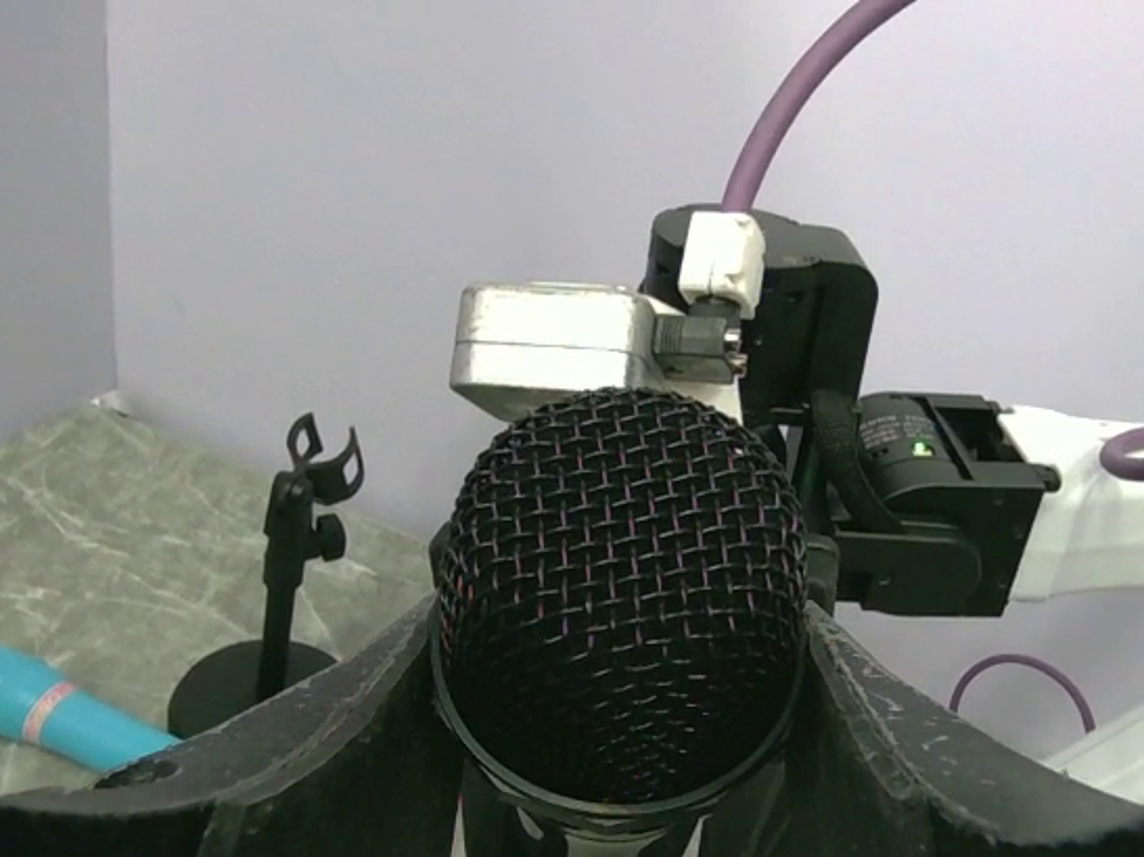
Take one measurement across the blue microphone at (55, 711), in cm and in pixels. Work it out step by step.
Actual size ≈ 3.8 cm
Edge pixels: (37, 747), (69, 684)
Size in pixels = √((69 - 37)² + (747 - 684)²) = 71 px
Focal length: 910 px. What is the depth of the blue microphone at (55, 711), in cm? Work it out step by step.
Depth = focal length · actual size / size in pixels = 910 · 3.8 / 71 = 48.7 cm
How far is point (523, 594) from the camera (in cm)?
11.2
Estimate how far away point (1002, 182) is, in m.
0.574
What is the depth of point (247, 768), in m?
0.077
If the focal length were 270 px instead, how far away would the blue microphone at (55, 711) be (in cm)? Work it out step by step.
Depth = focal length · actual size / size in pixels = 270 · 3.8 / 71 = 14.5 cm
